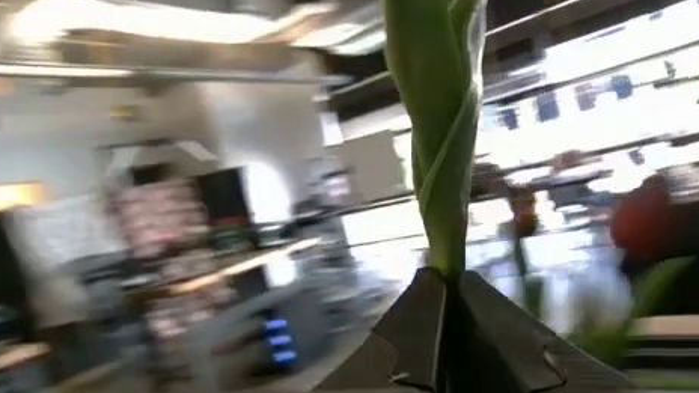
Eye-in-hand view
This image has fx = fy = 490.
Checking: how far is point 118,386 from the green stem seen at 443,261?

3.95 meters

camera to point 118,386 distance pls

3.48 meters

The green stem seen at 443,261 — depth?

0.10 meters

